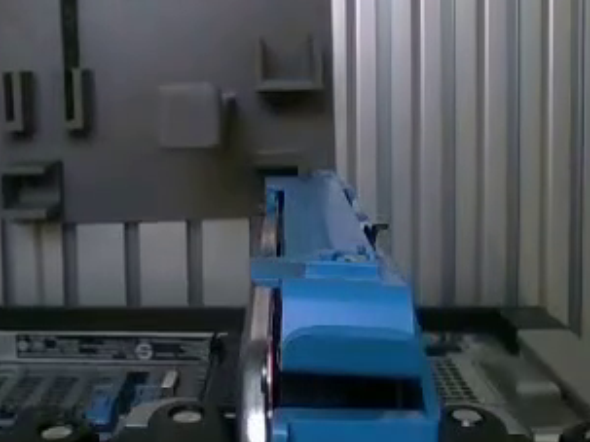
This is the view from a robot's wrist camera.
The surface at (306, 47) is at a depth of 45.5 cm.
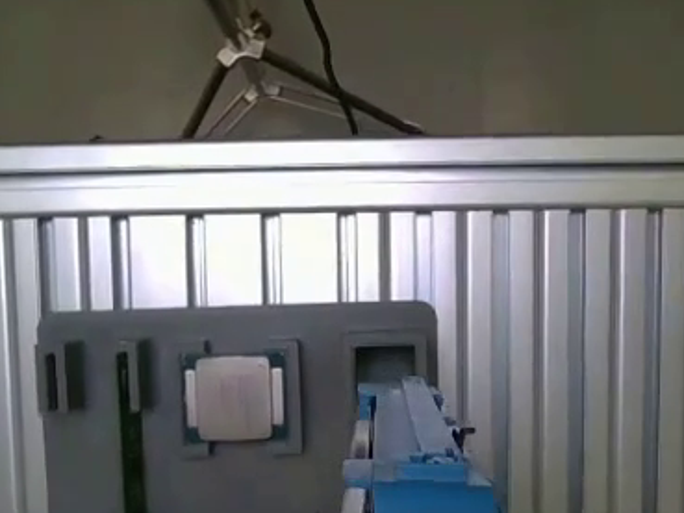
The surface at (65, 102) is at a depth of 123.2 cm.
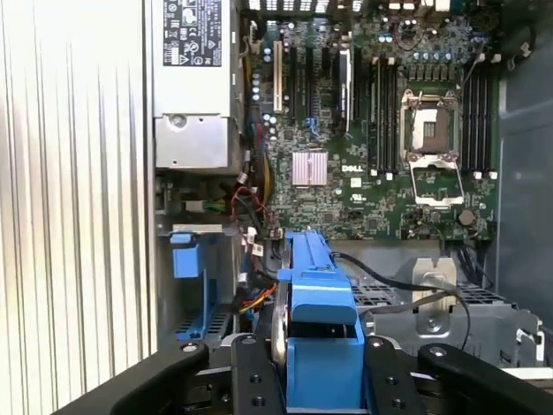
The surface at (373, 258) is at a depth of 46.1 cm.
